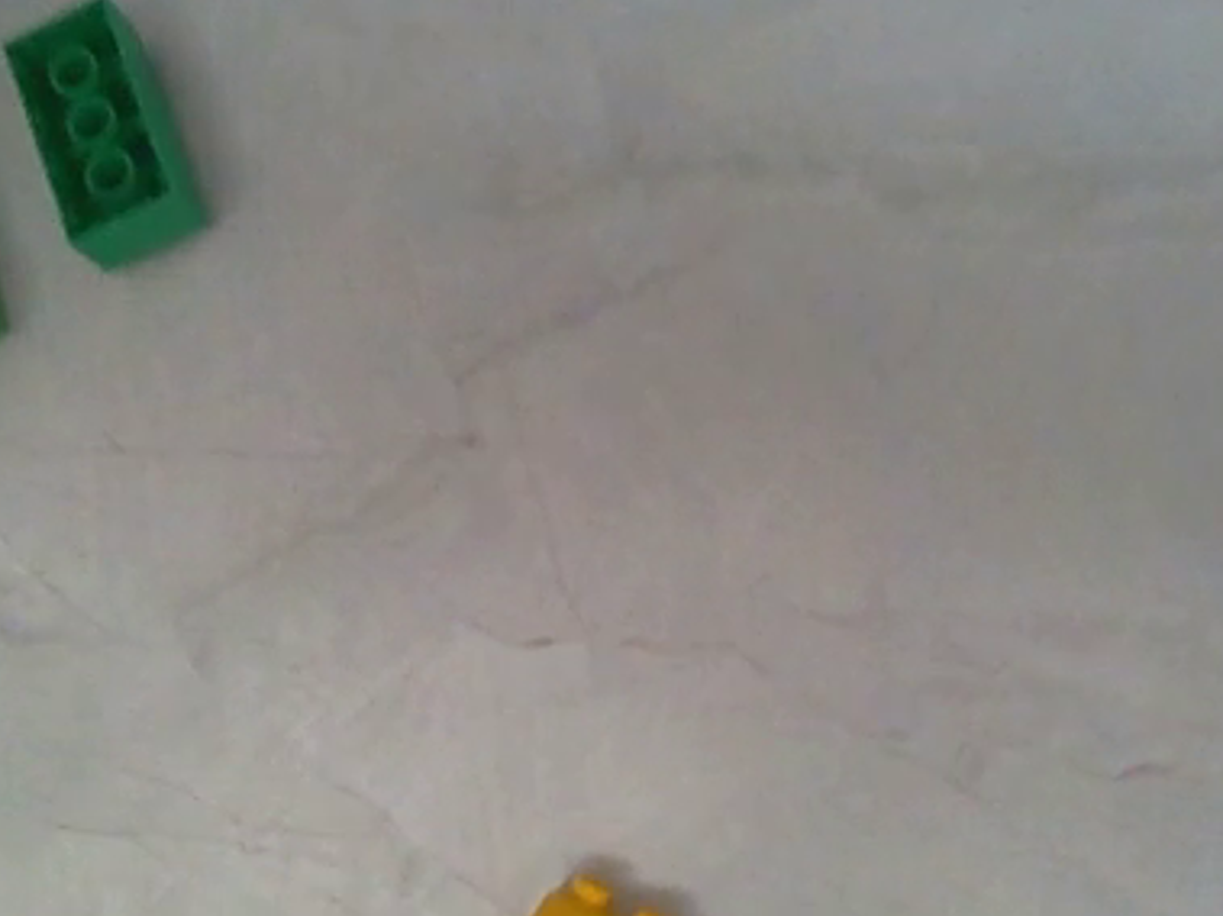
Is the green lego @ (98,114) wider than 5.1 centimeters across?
no
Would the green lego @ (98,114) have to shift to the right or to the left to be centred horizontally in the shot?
right
